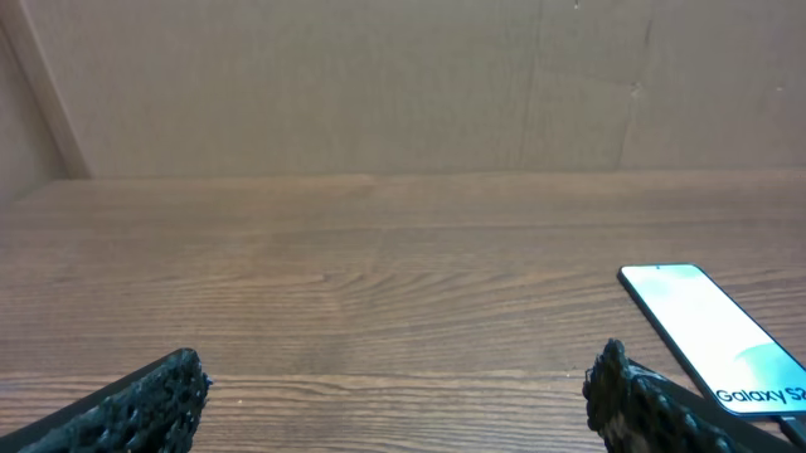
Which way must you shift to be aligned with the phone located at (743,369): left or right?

right

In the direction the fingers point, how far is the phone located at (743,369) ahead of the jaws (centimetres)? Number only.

14.0

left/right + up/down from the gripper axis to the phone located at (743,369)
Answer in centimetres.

right by 23.7 and down by 14.1

